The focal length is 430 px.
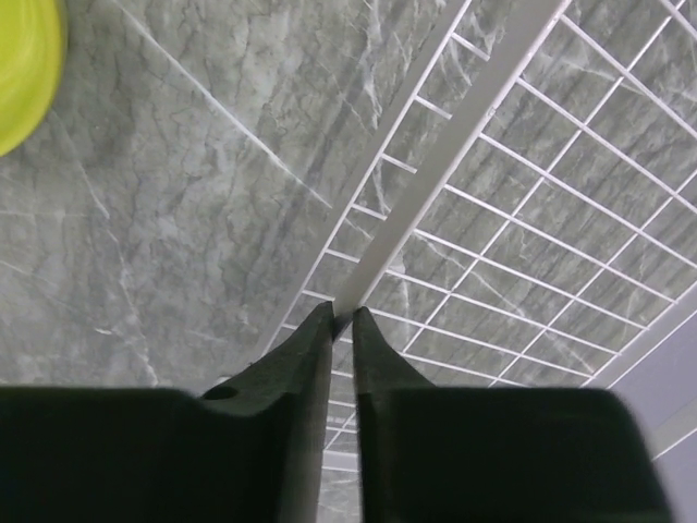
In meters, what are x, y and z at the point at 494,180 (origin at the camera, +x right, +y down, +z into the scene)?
(0.083, -0.047, 0.256)

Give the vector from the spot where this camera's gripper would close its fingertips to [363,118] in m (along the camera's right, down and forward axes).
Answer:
(0.009, -0.090, 0.068)

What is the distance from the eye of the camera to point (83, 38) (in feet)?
0.568

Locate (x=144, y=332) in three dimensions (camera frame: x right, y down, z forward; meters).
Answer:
(-0.134, 0.047, 0.269)

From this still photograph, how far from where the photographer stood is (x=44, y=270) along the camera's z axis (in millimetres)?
230

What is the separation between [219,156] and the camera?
214 mm

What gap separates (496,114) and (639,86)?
0.087 m

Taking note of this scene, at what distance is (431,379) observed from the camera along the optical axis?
0.084 metres

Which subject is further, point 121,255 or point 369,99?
point 121,255

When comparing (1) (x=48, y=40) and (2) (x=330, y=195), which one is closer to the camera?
(1) (x=48, y=40)

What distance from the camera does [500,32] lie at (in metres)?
0.207

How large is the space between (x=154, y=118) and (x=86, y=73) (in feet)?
0.099

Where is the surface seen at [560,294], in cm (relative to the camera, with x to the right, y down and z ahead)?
(15.9, 2.8, 33.2)

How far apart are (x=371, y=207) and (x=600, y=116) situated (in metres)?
0.142

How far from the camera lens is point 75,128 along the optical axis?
0.630ft

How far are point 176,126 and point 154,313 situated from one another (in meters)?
0.120

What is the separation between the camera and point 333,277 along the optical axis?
274 millimetres

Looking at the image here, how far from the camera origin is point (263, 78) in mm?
196

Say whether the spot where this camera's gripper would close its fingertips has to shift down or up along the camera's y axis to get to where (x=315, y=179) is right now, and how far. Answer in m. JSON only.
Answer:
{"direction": "up", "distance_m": 0.062}

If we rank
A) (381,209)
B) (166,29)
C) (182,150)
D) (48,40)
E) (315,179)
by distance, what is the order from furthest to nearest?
(381,209), (315,179), (182,150), (166,29), (48,40)

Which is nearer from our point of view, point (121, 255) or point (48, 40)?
point (48, 40)

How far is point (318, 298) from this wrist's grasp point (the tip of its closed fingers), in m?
0.135

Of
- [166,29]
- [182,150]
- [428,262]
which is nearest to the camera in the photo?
[166,29]

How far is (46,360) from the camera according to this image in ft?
0.873

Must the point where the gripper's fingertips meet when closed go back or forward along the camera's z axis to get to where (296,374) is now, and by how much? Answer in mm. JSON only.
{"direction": "back", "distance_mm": 59}

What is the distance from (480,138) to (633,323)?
0.842ft

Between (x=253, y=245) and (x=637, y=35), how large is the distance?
23.5cm
